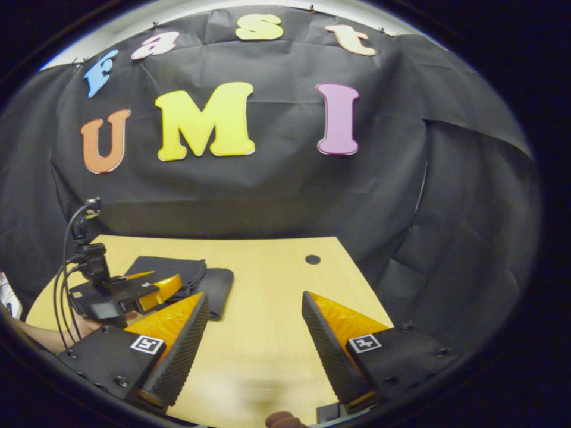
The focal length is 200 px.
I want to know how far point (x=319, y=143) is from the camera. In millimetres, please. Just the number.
611
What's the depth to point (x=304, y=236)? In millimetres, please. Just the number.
793
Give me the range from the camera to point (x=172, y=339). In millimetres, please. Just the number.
66
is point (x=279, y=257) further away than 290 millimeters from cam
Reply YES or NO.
YES
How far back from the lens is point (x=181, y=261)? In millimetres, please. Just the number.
531
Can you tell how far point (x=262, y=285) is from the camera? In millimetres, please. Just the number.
500
